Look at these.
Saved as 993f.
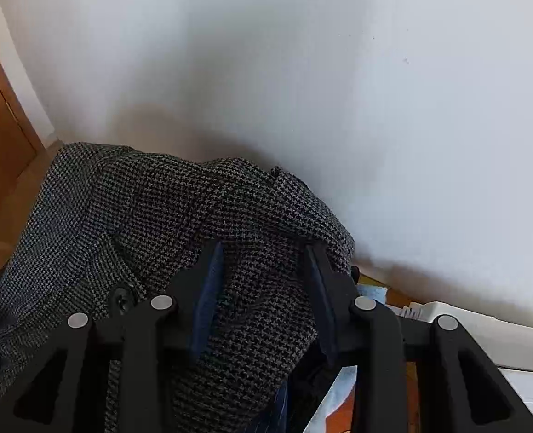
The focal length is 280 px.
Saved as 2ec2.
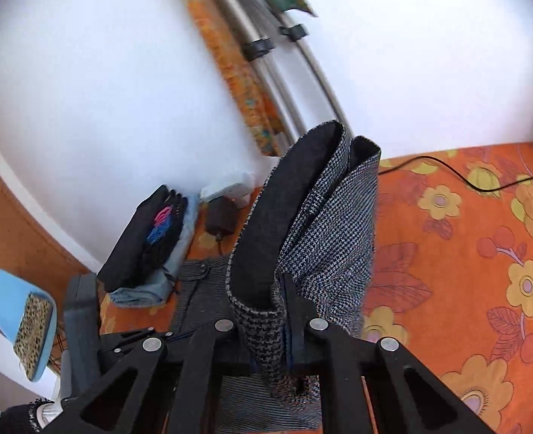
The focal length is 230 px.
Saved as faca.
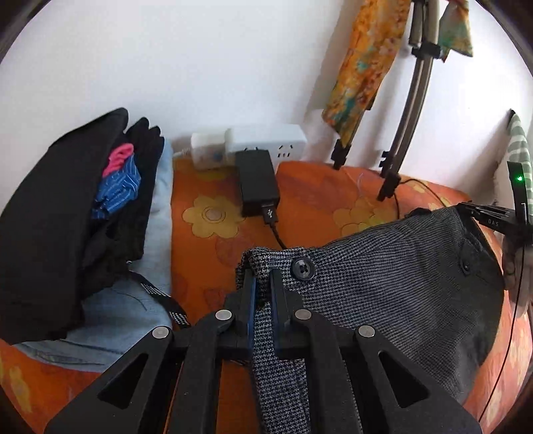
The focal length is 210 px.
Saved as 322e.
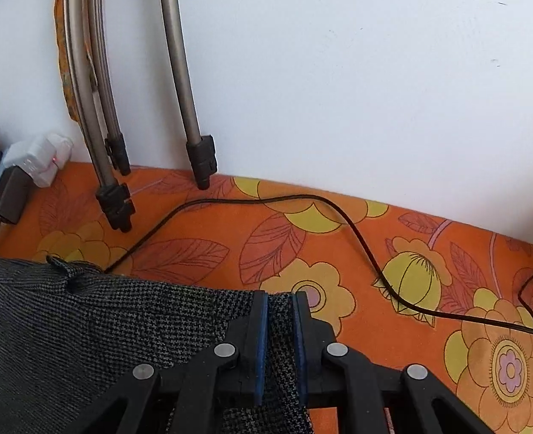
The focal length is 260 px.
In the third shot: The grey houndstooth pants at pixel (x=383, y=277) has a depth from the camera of 147mm.
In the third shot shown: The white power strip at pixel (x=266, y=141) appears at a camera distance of 214mm.
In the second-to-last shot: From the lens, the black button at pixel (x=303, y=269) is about 139mm away.
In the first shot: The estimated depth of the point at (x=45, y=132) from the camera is 1128mm.
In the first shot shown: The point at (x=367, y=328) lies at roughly 65mm from the camera.
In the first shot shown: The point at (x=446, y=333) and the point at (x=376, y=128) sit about 103mm from each other.
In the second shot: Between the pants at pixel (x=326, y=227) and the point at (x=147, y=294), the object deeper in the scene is the point at (x=147, y=294).
